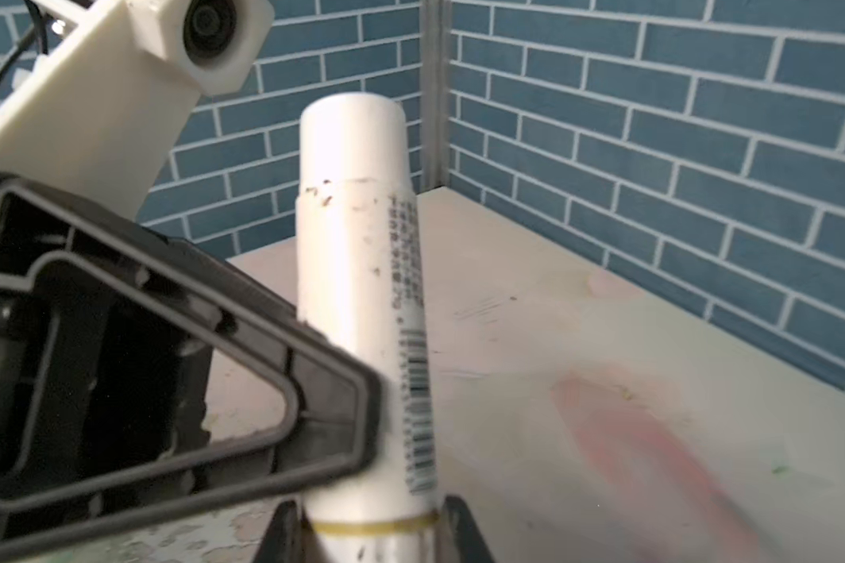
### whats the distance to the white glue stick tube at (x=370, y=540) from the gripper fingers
0.9 centimeters

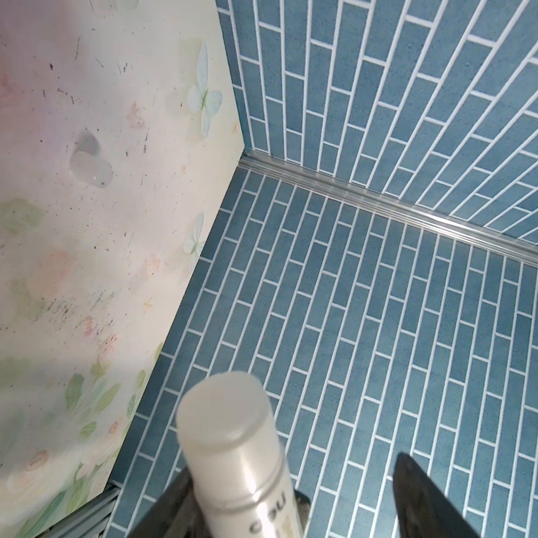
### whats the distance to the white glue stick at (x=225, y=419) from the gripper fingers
3.6 centimeters

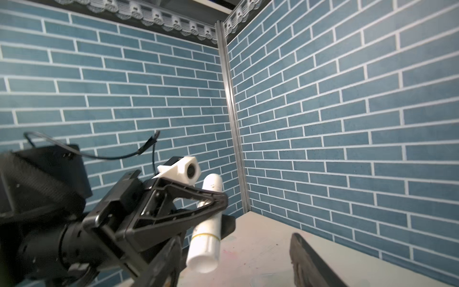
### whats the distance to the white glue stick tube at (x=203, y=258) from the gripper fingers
4.4 centimeters

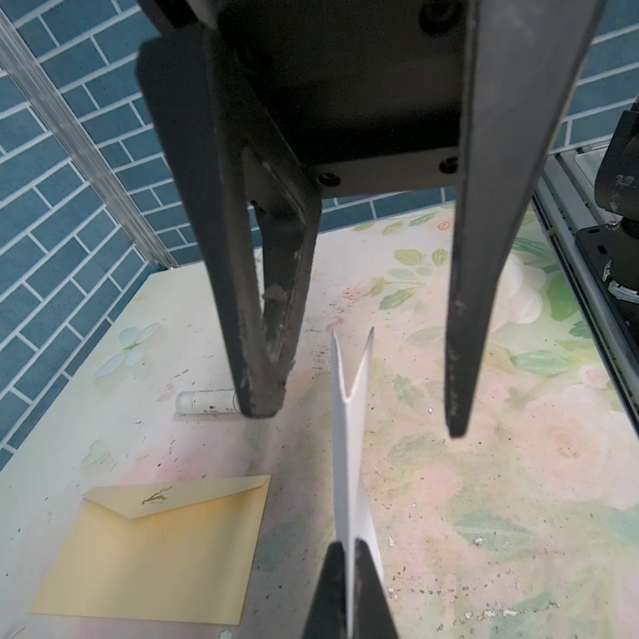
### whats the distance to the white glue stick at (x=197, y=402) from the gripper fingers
35.8 centimeters

